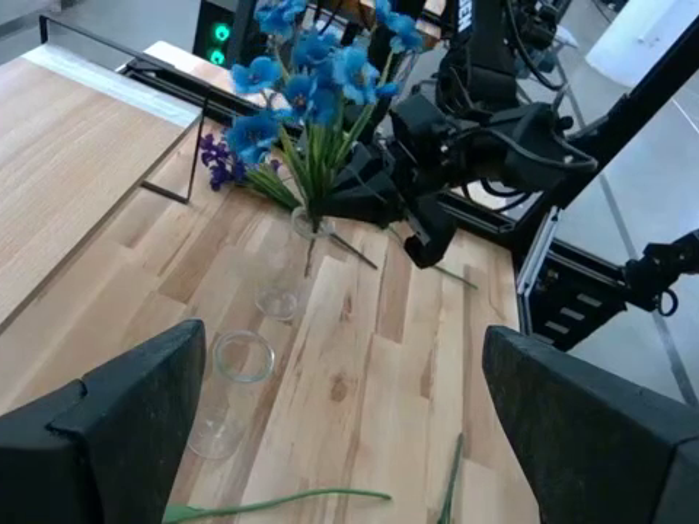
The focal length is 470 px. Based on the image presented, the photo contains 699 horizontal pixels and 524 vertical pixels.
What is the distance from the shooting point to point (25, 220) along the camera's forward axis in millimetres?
347

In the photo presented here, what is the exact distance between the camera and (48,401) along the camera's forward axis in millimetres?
63

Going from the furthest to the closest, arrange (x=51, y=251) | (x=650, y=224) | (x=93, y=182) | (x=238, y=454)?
(x=650, y=224)
(x=238, y=454)
(x=93, y=182)
(x=51, y=251)

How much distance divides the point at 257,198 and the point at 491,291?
39.6cm

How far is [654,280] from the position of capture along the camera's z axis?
837 mm

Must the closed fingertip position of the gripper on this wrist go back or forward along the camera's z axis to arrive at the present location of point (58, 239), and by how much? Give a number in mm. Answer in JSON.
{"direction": "forward", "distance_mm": 238}

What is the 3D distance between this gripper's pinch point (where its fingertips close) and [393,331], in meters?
0.53

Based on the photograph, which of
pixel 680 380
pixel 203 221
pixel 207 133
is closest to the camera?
pixel 203 221

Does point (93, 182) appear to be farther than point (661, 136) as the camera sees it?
No

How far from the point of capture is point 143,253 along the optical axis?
0.55 metres

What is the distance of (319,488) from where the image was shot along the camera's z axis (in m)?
0.45

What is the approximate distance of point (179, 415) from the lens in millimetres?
87

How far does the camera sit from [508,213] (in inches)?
37.29

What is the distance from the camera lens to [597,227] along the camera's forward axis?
2824mm

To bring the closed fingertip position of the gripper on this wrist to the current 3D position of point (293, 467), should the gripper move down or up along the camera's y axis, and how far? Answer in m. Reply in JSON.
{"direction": "down", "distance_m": 0.182}

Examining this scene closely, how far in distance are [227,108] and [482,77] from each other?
1.581 feet

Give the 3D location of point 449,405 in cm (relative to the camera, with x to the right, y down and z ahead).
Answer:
(12.0, 17.4, 58.2)

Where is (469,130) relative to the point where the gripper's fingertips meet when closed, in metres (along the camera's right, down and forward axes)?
(0.107, -0.139, 0.327)

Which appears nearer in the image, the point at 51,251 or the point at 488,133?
the point at 51,251

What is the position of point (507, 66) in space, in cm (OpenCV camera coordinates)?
(15.9, -19.8, 49.2)

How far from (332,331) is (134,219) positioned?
291mm

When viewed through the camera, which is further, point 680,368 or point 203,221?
point 680,368

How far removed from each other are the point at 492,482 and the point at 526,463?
50.0 cm

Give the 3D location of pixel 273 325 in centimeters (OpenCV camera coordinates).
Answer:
(-9.2, 7.6, 56.1)

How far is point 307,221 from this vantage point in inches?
18.73

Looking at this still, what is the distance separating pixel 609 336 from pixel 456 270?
1.83 metres

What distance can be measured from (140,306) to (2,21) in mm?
2547
